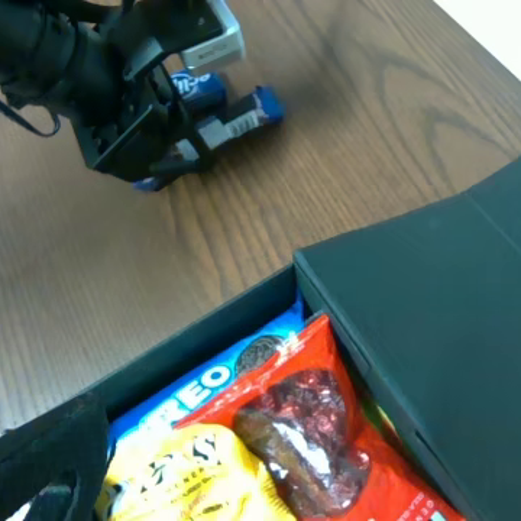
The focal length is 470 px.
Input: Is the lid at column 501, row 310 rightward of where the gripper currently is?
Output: Yes
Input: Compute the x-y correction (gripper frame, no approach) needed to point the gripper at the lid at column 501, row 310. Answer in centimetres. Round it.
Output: Move 12 centimetres right and 10 centimetres down.
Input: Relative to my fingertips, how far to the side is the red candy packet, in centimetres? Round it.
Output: Approximately 2 centimetres left.
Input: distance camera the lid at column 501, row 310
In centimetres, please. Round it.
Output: Estimated at 33 centimetres.
